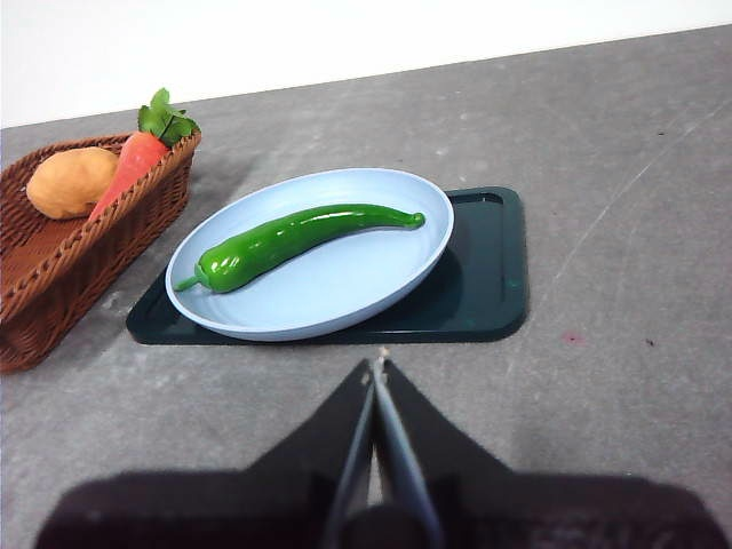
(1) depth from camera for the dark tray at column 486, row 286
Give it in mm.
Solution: 317 mm
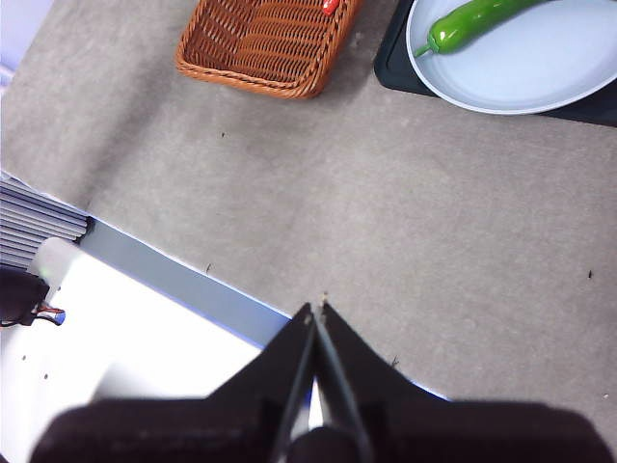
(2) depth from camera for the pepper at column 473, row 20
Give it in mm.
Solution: 379 mm
